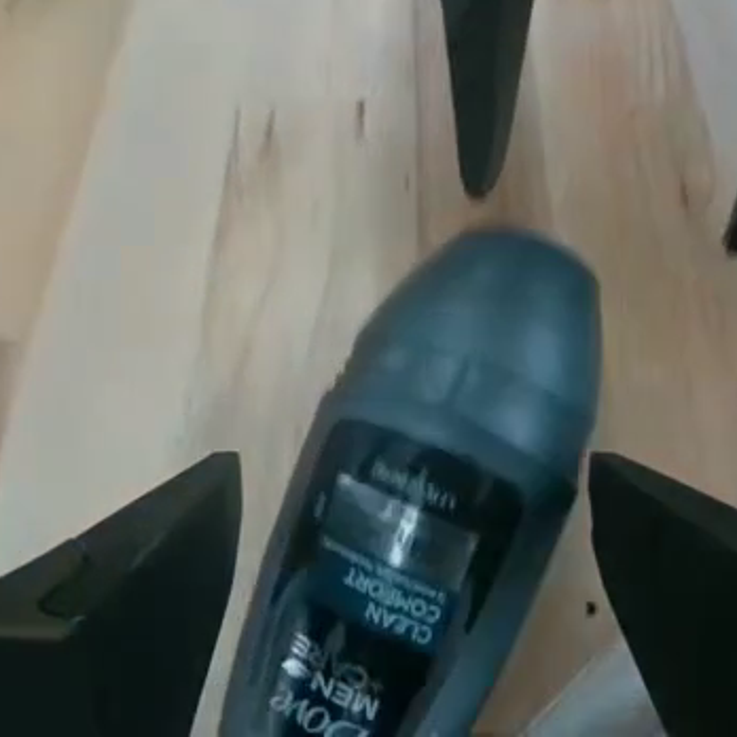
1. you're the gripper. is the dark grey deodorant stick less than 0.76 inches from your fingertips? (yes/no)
yes
